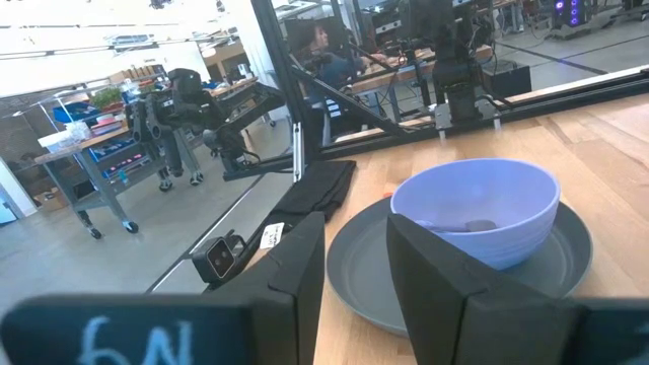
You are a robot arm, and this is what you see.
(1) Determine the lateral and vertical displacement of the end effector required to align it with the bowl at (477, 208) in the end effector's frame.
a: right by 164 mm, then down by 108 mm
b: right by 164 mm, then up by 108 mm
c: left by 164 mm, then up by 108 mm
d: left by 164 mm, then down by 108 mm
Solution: a
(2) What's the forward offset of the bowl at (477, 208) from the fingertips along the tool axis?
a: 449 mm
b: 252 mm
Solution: b
